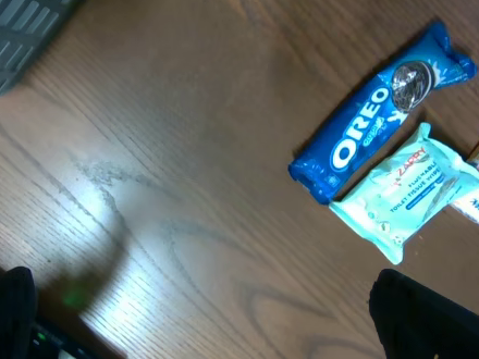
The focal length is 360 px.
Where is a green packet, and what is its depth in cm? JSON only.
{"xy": [424, 177], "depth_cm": 32.2}
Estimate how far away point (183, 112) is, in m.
0.358
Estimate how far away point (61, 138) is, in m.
0.364
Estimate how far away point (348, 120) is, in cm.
33.3
